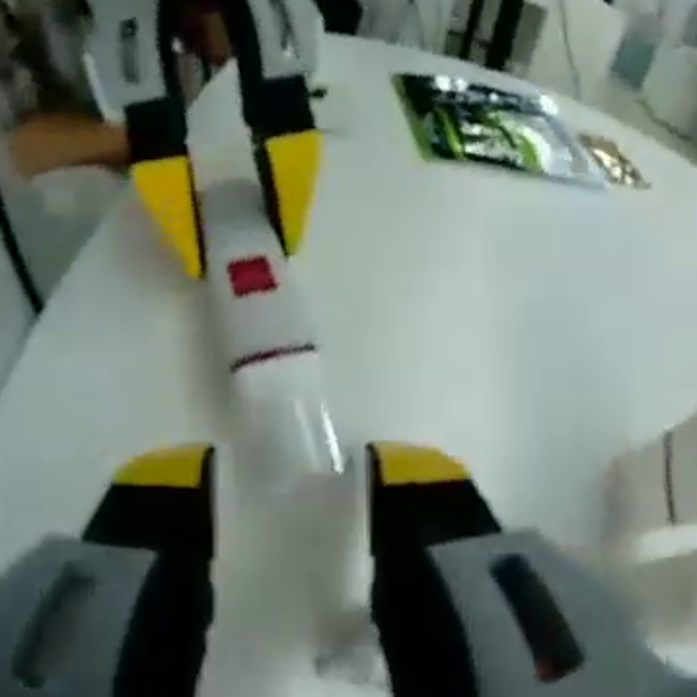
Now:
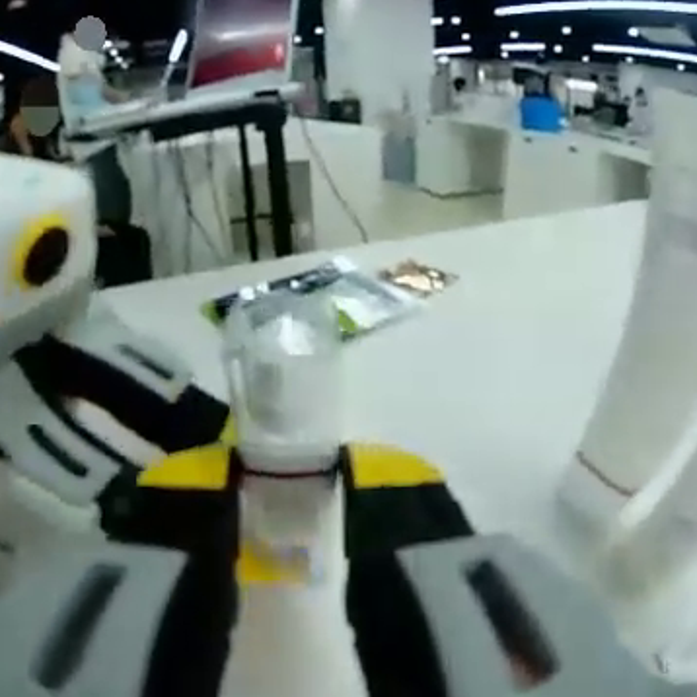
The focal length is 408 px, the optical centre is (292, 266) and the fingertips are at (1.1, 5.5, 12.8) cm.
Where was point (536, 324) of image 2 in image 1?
[695, 282]
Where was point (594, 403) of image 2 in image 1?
out of view
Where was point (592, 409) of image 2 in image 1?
out of view
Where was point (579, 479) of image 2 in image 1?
[648, 466]
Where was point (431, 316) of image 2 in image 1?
[611, 202]
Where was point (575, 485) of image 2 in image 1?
[642, 466]
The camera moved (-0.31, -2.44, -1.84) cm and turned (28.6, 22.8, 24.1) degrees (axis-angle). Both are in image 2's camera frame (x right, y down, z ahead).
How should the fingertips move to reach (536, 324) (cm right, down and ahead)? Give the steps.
In image 1: (695, 282)
Lens distortion: too large to triangulate
Depth ≈ 29.6 cm
Right of the camera ≈ 20.4 cm
Down from the camera ≈ 4.9 cm
Offset = (right, down, depth) - fingertips = (20.4, 4.9, 29.6) - (1.1, 5.5, 12.8) = (19.3, -0.6, 16.8) cm
Would closing now pinch that exact spot? no
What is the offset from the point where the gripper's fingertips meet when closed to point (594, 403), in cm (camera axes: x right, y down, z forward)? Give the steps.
In image 1: out of view, so can't triangulate
Depth ≈ 20.1 cm
Right of the camera ≈ 19.7 cm
Down from the camera ≈ 9.0 cm
Offset = (right, down, depth) - fingertips = (19.7, 9.0, 20.1) - (1.1, 5.5, 12.8) = (18.6, 3.5, 7.3) cm
Would closing now pinch that exact spot? no
